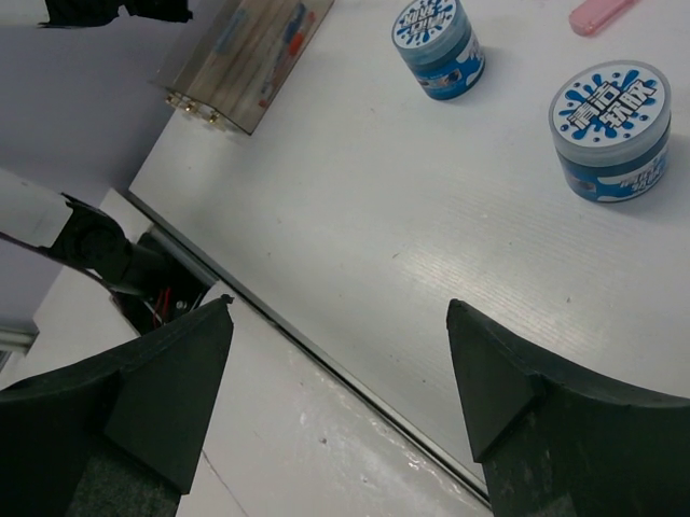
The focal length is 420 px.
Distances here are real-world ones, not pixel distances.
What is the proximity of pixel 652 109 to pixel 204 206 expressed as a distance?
507 mm

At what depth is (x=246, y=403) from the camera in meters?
0.41

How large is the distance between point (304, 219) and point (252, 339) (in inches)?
5.43

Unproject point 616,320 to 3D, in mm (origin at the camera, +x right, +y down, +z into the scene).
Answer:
(168, 42, 269)

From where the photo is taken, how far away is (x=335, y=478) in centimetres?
33.3

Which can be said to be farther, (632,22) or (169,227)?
(169,227)

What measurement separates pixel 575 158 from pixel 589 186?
0.109 ft

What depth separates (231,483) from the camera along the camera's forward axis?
39.0cm

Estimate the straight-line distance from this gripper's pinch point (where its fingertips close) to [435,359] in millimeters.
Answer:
200

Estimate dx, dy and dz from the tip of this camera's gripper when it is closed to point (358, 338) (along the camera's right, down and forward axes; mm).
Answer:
(9, 54, 222)

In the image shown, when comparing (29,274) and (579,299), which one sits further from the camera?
(29,274)

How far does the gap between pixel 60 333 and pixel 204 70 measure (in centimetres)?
49.5

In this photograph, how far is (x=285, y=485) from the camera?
1.168 feet

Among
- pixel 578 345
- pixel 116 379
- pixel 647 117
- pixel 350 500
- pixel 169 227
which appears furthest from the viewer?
pixel 169 227

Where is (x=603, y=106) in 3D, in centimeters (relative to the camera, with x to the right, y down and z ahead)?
(14.9, -9.0, 25.1)

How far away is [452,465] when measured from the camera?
293 mm

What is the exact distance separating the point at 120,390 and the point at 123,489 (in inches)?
0.80

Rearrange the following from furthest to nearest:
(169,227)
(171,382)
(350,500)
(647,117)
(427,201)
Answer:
(169,227)
(427,201)
(350,500)
(647,117)
(171,382)

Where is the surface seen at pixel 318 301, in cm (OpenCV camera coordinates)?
(-3.5, 4.4, 41.1)

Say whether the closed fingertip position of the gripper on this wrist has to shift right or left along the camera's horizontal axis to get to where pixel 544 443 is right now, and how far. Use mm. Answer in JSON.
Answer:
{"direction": "right", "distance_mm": 40}

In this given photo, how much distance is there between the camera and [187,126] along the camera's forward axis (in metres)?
0.69

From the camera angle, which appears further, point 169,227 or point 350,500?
point 169,227

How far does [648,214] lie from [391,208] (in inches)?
7.93

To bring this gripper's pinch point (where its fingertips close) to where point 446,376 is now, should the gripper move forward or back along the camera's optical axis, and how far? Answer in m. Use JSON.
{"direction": "forward", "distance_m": 0.168}

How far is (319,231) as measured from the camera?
441mm

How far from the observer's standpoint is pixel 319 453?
34.8 centimetres

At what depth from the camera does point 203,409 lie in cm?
12.4
